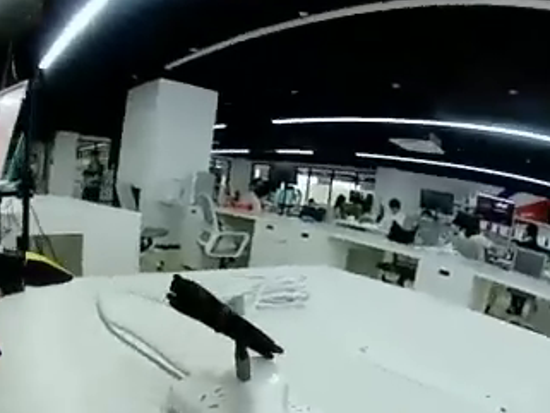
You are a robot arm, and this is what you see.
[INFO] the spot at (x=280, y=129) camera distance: 5.53 meters.
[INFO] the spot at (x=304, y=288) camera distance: 0.71 meters.
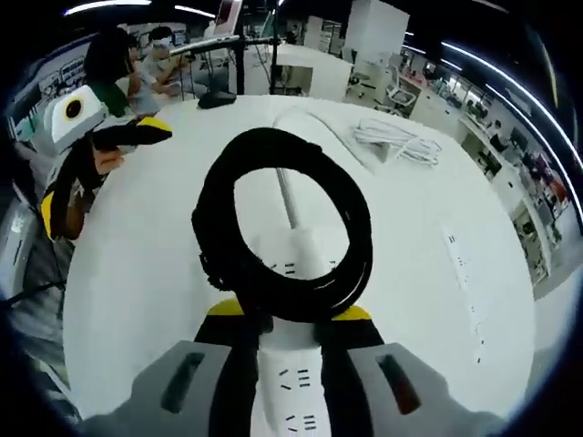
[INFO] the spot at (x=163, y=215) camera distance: 0.21 meters.
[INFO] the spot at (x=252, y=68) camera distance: 1.31 meters.
